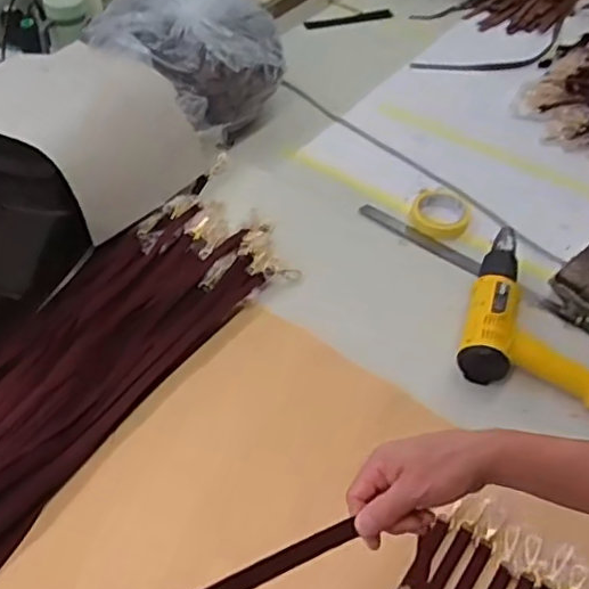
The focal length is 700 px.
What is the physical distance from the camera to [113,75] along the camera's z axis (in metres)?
1.165

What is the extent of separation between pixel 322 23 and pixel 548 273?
3.072ft

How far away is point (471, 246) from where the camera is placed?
1.170m

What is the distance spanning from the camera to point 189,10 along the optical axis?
1297 mm

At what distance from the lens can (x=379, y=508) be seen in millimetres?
554

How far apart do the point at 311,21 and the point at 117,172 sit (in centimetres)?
80.9

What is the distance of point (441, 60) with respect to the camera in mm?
1569

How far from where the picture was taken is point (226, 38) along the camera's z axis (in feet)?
4.291

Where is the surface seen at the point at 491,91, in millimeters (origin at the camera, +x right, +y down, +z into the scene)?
(411, -425, 1490)

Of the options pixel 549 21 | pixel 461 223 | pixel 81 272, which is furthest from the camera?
pixel 549 21

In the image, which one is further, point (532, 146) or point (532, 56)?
point (532, 56)

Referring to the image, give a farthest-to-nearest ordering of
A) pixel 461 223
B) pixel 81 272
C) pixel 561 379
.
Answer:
pixel 461 223, pixel 81 272, pixel 561 379

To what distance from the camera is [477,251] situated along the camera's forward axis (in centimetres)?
115.9

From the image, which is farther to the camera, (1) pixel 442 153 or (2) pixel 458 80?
(2) pixel 458 80

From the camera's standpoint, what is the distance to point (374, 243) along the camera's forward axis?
3.831ft

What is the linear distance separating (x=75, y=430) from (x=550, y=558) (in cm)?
57.8

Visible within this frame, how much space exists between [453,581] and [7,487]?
52.9 centimetres

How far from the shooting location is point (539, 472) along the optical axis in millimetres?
542

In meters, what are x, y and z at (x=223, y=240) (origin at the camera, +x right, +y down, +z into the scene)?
(-0.112, -0.085, 1.100)

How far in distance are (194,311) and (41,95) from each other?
458mm

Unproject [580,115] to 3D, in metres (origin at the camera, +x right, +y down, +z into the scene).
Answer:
(0.539, -0.340, 1.363)

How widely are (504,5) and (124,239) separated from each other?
1196 mm

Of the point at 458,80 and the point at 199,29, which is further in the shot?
the point at 458,80
